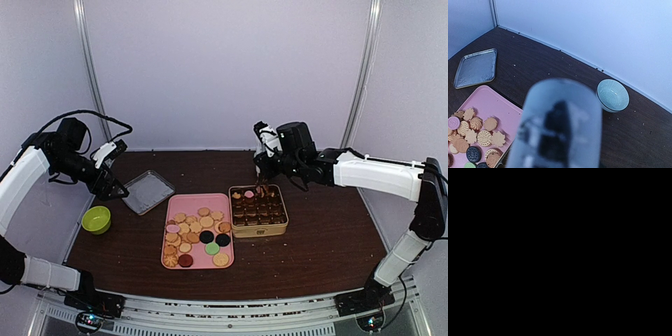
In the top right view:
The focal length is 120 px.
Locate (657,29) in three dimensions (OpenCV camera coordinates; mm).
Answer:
(300, -170, 259)

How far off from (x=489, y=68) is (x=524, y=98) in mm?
200

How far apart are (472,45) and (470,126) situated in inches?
17.56

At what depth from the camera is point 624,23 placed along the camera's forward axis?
0.32 m

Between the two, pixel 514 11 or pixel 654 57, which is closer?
pixel 654 57

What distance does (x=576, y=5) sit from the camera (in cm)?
35.7

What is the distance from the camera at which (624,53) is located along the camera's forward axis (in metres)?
0.38

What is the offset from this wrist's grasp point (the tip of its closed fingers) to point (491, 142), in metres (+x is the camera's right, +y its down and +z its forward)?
(-0.181, 0.096, 0.149)

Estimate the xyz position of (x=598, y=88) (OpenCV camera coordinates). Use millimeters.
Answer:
(106, 15, 333)

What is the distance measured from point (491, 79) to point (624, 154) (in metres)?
0.49

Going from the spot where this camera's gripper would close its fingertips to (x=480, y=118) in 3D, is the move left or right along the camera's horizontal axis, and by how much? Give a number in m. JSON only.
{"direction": "left", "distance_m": 0.239}

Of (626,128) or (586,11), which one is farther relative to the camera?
(586,11)

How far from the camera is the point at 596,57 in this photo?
1.523ft

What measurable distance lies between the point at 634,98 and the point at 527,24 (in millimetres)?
592

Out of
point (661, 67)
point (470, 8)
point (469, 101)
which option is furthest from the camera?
point (470, 8)

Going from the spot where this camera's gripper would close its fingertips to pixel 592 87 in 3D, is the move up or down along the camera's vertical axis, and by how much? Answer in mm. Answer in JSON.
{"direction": "up", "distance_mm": 38}

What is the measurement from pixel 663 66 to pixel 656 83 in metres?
0.09

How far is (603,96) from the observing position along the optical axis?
14.16 inches

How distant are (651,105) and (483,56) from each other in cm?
74.3

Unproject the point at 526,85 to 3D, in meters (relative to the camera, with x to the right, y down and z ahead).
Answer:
(-0.115, 0.009, 0.377)

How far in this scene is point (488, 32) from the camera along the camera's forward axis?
0.55 metres

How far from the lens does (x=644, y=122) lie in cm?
33.9

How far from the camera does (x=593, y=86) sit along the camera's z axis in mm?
410

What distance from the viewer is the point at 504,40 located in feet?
1.70

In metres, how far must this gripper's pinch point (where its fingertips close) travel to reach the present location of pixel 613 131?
0.29

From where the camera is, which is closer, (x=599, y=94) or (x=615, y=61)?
(x=599, y=94)

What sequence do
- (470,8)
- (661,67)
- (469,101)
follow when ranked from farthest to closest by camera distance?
(470,8), (661,67), (469,101)
